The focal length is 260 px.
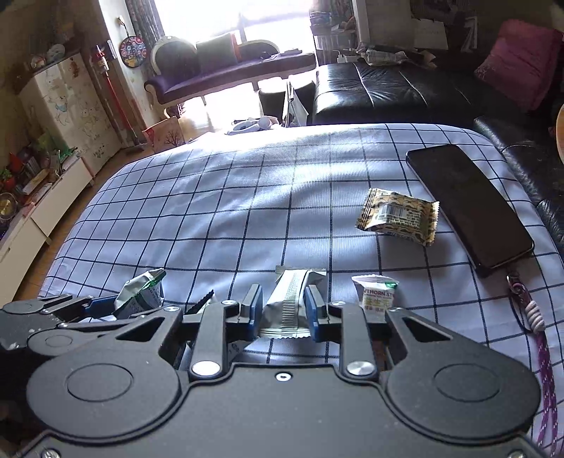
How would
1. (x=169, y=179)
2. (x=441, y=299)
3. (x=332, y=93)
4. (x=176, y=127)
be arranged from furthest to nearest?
1. (x=332, y=93)
2. (x=176, y=127)
3. (x=169, y=179)
4. (x=441, y=299)

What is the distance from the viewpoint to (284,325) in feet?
0.390

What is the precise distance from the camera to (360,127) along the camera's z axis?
33.0 cm

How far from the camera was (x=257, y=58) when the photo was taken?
2.148 metres

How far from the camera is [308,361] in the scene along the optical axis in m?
0.163

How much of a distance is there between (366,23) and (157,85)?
6.305 ft

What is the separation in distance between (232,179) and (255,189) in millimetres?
40

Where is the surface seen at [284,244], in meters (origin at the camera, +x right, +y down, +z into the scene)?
(0.000, 0.012, 0.234)

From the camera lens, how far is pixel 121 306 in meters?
0.172

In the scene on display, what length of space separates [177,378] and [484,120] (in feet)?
4.088

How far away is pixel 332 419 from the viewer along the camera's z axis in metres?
0.041

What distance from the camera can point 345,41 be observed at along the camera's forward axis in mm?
1763

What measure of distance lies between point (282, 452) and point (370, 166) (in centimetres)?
28.3

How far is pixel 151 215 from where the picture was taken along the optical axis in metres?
0.303

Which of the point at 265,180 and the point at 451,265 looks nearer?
the point at 451,265

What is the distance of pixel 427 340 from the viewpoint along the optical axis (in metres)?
0.070

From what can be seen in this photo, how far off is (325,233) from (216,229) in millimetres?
109

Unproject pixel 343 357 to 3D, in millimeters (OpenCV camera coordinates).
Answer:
(15, 33, 61)

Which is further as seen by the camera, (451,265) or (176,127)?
(176,127)

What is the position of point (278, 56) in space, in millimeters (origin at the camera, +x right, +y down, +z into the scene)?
(-60, -1604, 2052)

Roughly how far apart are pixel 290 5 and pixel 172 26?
1.323 m

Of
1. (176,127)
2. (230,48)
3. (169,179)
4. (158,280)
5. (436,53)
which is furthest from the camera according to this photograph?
(230,48)

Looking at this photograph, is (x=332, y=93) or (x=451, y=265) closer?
(x=451, y=265)
